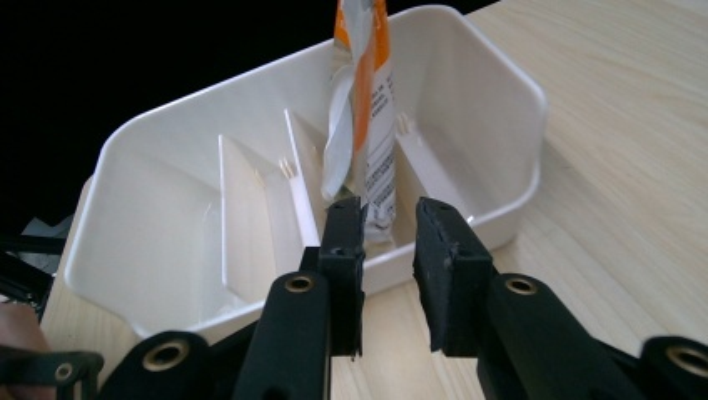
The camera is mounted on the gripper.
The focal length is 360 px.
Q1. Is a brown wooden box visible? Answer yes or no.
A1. No

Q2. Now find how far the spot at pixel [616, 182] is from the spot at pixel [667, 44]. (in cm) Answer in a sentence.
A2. Between the spot at pixel [667, 44] and the spot at pixel [616, 182], the distance is 15.4 cm.

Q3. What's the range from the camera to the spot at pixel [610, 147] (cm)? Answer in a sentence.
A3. The spot at pixel [610, 147] lies at roughly 24.0 cm from the camera.

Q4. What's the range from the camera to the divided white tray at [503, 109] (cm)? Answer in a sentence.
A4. The distance from the camera to the divided white tray at [503, 109] comes out to 19.8 cm.

